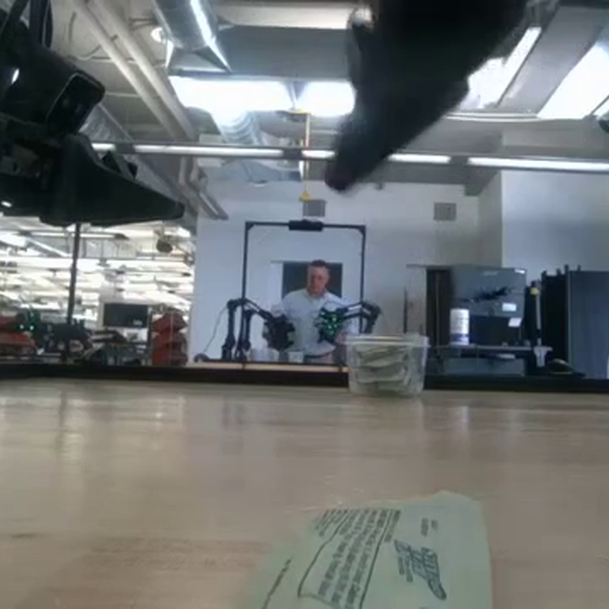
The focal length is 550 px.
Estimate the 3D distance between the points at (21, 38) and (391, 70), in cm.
36.7
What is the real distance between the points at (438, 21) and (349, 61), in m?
0.097
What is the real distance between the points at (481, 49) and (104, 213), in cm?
28.9
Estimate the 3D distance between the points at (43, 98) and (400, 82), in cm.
29.6
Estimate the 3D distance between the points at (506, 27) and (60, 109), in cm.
33.4
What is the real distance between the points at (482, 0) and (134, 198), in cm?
28.5
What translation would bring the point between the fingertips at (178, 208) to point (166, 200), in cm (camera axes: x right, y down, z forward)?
-0.4, -0.4, -1.3
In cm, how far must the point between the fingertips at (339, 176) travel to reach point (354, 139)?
2.0
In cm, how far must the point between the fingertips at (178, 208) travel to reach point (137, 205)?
2.9
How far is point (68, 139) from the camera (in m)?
0.359
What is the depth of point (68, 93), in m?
0.389
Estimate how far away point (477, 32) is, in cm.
19.0
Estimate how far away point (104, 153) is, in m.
0.456
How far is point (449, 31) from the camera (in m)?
0.197
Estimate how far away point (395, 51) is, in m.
0.196
